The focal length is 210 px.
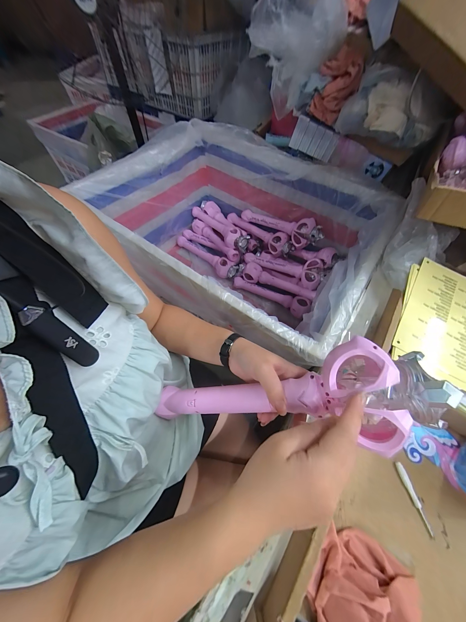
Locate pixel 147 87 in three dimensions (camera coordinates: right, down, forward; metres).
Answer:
(-0.569, -1.477, 1.409)

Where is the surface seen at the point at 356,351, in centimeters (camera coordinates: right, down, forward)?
(12.9, 4.3, 22.3)

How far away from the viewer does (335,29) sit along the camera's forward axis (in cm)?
55.2

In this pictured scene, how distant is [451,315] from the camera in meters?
0.387

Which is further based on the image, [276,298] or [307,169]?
[276,298]

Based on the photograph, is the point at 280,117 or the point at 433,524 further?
the point at 280,117

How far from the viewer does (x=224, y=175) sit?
2.957 ft

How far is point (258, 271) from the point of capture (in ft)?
2.922

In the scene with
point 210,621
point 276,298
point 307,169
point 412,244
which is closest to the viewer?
point 210,621

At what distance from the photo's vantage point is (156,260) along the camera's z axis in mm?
493

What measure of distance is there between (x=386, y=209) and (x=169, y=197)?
755mm

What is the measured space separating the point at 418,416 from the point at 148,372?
290 millimetres

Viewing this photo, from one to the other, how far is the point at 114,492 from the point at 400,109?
0.954m

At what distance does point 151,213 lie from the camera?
0.859 m

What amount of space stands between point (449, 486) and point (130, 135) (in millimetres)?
1637

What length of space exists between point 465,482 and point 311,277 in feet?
2.029

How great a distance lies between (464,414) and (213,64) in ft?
6.475

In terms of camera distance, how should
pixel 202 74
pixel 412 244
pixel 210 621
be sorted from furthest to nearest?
1. pixel 202 74
2. pixel 412 244
3. pixel 210 621

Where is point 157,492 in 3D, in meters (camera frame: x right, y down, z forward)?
(-0.114, 0.275, 0.322)

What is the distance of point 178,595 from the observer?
16.9 cm

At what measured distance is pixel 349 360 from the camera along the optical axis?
225mm

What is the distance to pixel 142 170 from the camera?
0.712 metres
